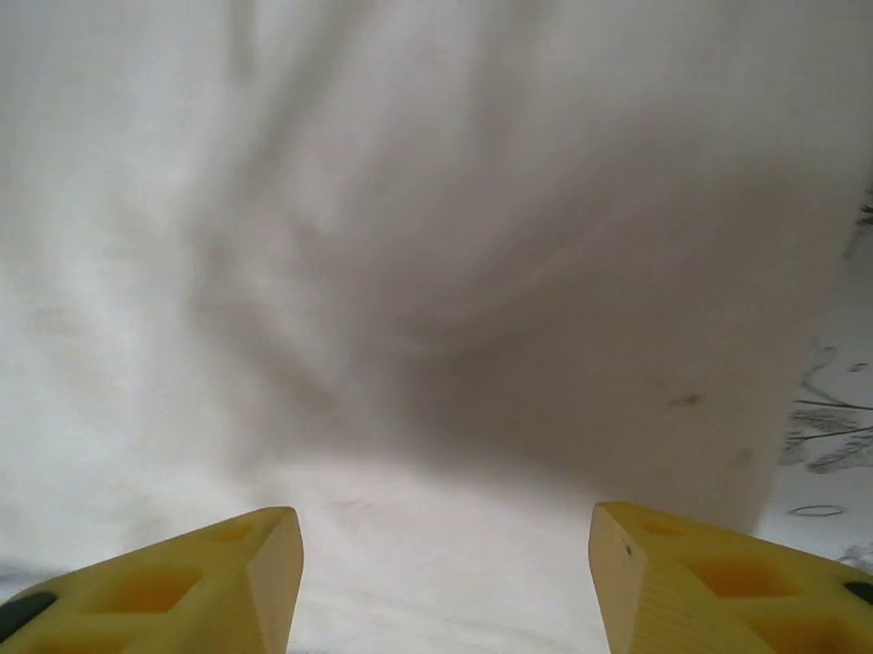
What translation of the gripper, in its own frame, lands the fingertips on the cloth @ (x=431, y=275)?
left by 0.3 cm / up by 3.2 cm / forward by 4.3 cm

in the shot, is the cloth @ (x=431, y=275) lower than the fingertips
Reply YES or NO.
NO

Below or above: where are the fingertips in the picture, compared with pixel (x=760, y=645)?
above

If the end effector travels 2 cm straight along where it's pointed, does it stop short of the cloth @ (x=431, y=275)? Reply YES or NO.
YES

